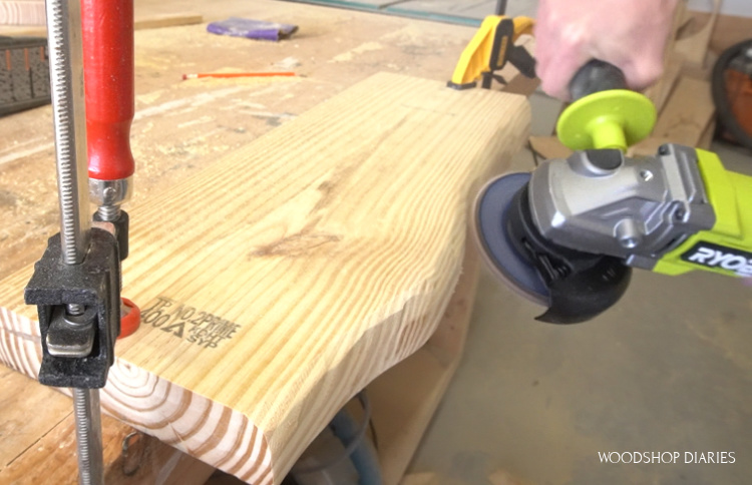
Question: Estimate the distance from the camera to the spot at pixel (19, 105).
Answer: about 68.6 cm

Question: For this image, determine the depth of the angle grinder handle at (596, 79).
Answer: about 58.0 cm

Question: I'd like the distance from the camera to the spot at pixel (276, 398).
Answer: about 42.6 cm

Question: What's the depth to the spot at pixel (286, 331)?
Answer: about 45.7 cm

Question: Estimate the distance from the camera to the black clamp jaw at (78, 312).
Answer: about 38.6 cm

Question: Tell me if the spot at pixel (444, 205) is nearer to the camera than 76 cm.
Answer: yes

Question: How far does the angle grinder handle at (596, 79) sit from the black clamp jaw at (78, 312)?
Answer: about 37.3 cm

